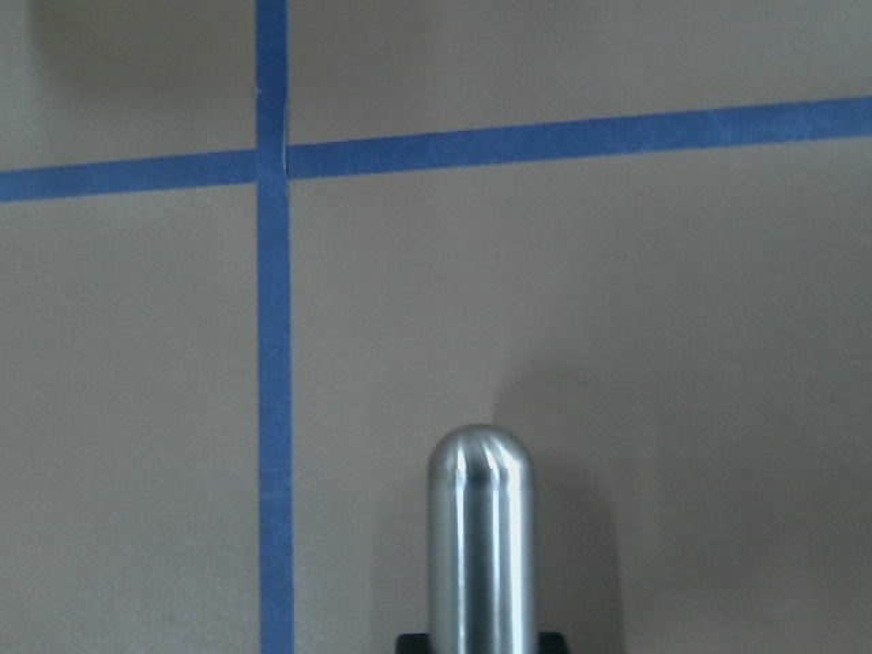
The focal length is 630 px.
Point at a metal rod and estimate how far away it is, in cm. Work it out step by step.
Position in the image: (483, 562)
Edges: (430, 540), (533, 539)
Size in the image = √((533 − 430)² + (540 − 539)²) = 103 px
Real size ≈ 2.4 cm
Distance = focal length × real size / size in the image = 630 × 2.4 / 103 = 14.7 cm
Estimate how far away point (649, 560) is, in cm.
15.6
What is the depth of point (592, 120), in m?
0.16
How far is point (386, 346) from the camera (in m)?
0.17
